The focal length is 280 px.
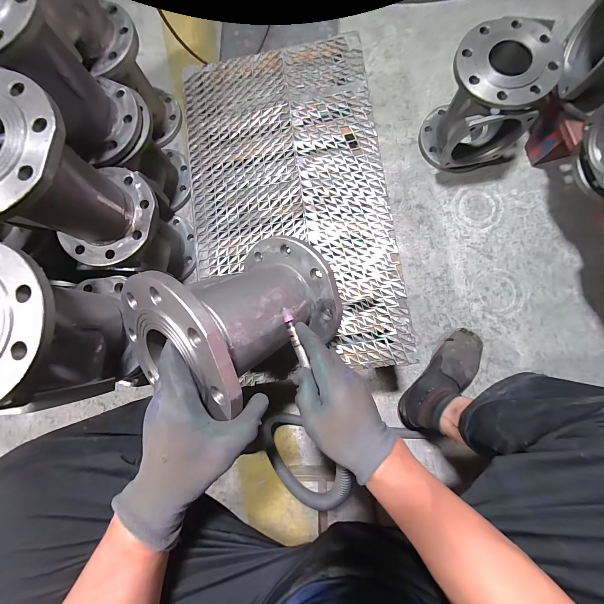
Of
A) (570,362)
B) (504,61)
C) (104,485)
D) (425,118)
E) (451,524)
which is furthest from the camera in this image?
(425,118)

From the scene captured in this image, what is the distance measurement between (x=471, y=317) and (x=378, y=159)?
0.45m

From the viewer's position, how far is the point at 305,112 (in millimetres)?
581

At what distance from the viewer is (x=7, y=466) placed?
0.892ft

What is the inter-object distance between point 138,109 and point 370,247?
535mm

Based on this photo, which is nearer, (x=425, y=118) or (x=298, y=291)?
(x=298, y=291)

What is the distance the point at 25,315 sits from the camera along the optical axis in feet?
1.00

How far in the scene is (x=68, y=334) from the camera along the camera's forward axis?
0.38m

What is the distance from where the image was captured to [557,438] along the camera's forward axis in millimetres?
314

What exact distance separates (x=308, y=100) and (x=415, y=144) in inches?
13.50

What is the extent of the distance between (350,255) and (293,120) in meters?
0.31

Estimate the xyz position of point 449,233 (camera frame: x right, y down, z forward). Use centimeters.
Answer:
(38.3, -17.9, 73.2)

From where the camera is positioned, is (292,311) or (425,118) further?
(425,118)

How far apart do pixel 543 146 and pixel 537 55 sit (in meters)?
0.23

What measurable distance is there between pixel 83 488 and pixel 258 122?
65.3 cm

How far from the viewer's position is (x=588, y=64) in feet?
1.90

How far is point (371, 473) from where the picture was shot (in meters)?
0.28

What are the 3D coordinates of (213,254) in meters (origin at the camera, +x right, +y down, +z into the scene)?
(-0.177, -0.094, 0.560)

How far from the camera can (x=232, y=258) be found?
1.832ft

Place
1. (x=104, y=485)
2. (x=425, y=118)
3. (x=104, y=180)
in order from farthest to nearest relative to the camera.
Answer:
(x=425, y=118), (x=104, y=180), (x=104, y=485)

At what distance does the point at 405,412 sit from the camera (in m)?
0.64

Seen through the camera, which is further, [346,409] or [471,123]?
[471,123]

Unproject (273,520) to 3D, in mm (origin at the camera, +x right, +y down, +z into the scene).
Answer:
(-67, 518, 665)
